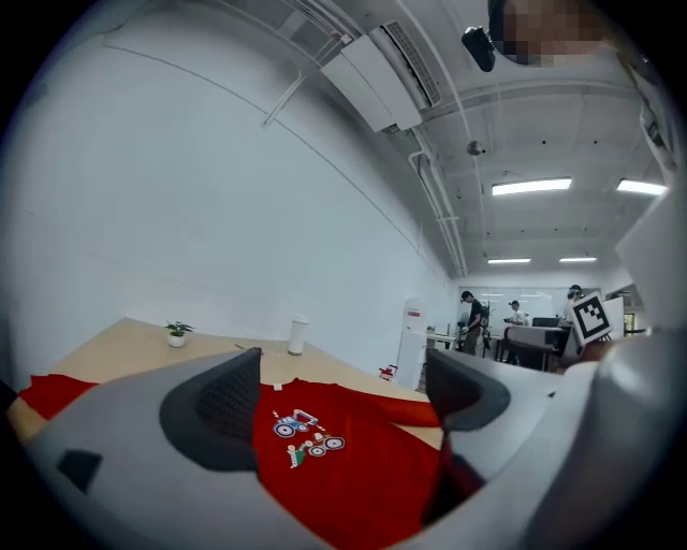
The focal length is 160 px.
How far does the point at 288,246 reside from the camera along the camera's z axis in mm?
952

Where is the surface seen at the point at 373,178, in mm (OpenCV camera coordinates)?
(304, -1074, 1665)

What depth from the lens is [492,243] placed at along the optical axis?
3806mm

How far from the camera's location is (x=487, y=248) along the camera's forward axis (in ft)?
12.855

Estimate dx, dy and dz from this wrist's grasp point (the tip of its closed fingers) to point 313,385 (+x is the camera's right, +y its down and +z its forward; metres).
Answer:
(-0.109, 0.297, 0.337)

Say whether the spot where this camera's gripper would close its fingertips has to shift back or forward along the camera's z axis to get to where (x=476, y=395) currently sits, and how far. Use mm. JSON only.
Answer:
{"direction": "back", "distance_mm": 56}

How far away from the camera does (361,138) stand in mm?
1532

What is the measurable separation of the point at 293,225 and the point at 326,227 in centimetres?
28.0

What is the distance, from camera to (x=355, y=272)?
1.424 m

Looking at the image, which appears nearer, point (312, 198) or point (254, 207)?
point (254, 207)

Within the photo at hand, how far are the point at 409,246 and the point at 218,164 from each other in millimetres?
2380

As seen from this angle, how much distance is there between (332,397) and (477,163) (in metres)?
2.649

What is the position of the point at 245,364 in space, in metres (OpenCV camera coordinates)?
(-0.060, 0.055, 0.081)

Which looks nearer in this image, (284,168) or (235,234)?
(235,234)

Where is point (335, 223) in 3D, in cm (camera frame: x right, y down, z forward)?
(-8.4, -39.5, 124.8)

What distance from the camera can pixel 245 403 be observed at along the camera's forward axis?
2.93 inches

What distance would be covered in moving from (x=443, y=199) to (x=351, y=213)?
160.4 cm

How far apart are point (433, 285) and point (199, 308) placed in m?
3.802

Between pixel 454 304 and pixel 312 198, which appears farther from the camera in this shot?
pixel 454 304

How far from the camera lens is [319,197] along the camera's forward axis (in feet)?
3.690

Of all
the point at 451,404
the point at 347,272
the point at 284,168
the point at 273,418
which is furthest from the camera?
the point at 347,272

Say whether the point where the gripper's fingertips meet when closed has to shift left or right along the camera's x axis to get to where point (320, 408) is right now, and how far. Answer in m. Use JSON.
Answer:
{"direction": "left", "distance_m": 0.073}

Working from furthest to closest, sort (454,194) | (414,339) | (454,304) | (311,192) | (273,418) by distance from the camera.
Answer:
(454,304) → (454,194) → (414,339) → (311,192) → (273,418)

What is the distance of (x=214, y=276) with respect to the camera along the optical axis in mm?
653

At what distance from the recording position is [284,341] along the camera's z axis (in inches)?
35.78

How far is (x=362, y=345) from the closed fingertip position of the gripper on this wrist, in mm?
1521

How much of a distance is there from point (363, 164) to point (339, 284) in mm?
1303
